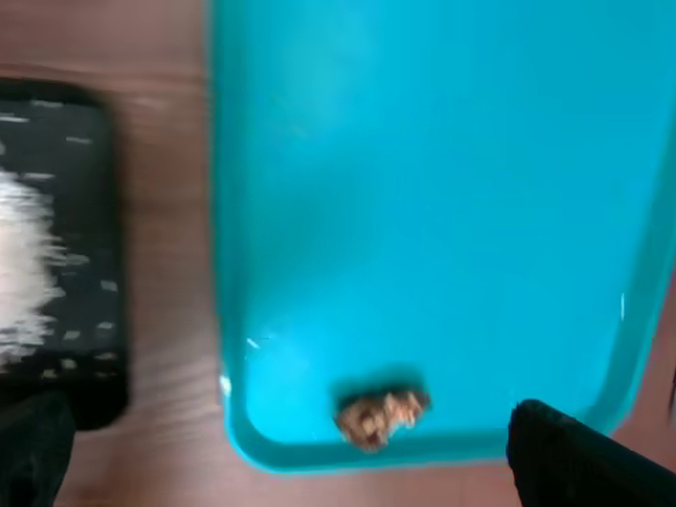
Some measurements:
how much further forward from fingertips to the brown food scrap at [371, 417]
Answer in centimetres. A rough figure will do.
Close to 15 cm.
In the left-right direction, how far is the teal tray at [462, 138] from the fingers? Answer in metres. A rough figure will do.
Roughly 0.10 m to the right for the teal tray at [462, 138].
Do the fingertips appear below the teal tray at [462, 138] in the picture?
Yes.
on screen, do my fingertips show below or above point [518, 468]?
The fingertips appear above point [518, 468] in the photo.
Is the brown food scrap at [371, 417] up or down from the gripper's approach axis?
To aim directly at the brown food scrap at [371, 417], the end effector must shift, in its own frame, down.
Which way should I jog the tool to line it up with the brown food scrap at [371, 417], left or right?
right
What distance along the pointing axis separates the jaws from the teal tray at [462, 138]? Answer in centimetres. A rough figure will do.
Approximately 21 cm.
